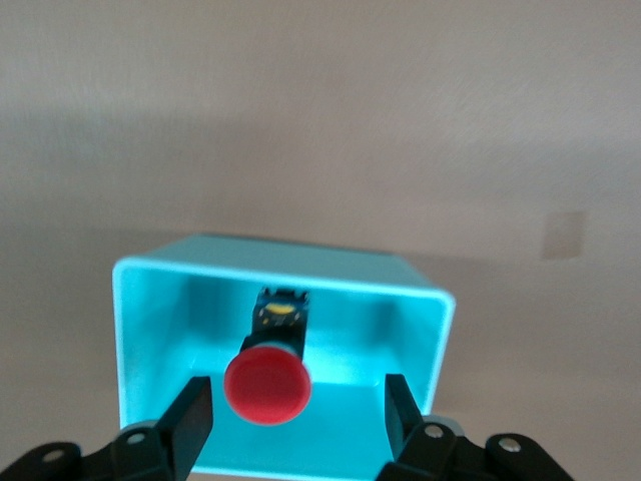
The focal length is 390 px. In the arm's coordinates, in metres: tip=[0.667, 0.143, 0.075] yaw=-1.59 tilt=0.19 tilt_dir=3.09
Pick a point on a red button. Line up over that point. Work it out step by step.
Red button: at (267, 385)
Spot straight below the gripper: (299, 388)
Offset right in the picture: about -0.014 m
Offset up in the picture: about 0.002 m
Picture right, in the arm's axes = (cos(yaw), sin(yaw)) = (cos(-1.59), sin(-1.59)) = (-0.019, -1.000)
Picture up, in the arm's axes = (-sin(yaw), cos(yaw)) = (1.000, -0.019)
Move = offset right * picture right + offset up * picture up = -0.014 * (-0.019, -1.000) + 0.002 * (1.000, -0.019) = (0.002, 0.014) m
New position = tip + move = (0.667, 0.143) + (0.002, 0.014) = (0.669, 0.157) m
Length of the move = sqrt(0.002^2 + 0.014^2) = 0.014 m
Lined up before the move (within 0.02 m)? 0.014 < 0.02, so yes
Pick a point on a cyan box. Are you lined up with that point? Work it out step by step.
Cyan box: at (185, 295)
Spot straight below the gripper: (299, 388)
Offset right in the picture: about -0.073 m
Offset up in the picture: about 0.013 m
Picture right, in the arm's axes = (cos(yaw), sin(yaw)) = (cos(-1.59), sin(-1.59)) = (-0.019, -1.000)
Picture up, in the arm's axes = (-sin(yaw), cos(yaw)) = (1.000, -0.019)
Move = offset right * picture right + offset up * picture up = -0.073 * (-0.019, -1.000) + 0.013 * (1.000, -0.019) = (0.014, 0.073) m
New position = tip + move = (0.667, 0.143) + (0.014, 0.073) = (0.681, 0.216) m
Length of the move = sqrt(0.014^2 + 0.073^2) = 0.074 m
Lined up (within 0.02 m)? 0.074 >= 0.02, so no
